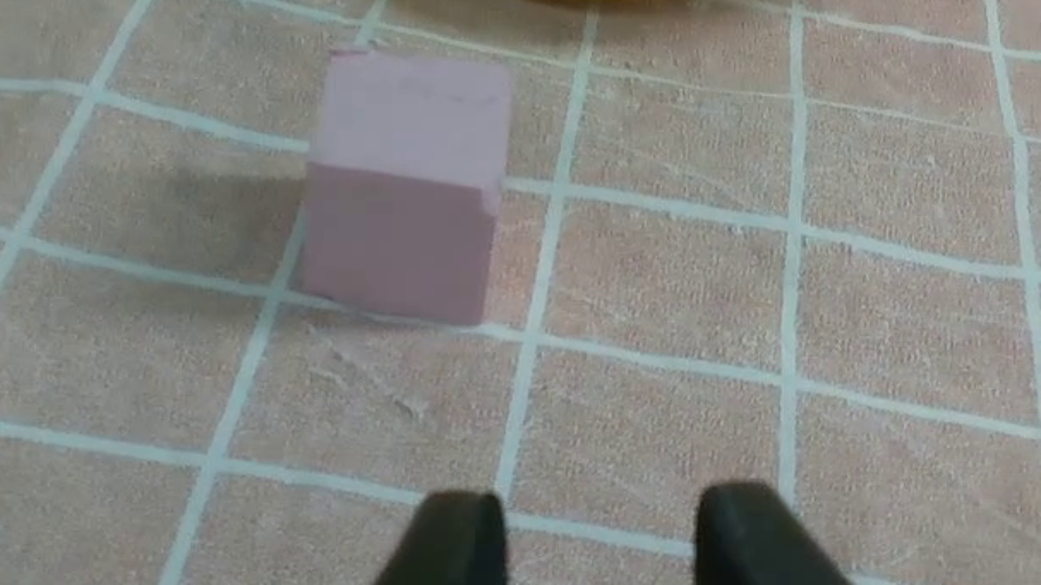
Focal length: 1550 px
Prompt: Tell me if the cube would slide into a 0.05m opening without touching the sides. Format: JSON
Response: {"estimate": true}

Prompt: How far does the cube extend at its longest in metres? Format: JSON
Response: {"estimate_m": 0.047}

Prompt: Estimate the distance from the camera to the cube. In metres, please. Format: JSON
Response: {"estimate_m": 0.265}

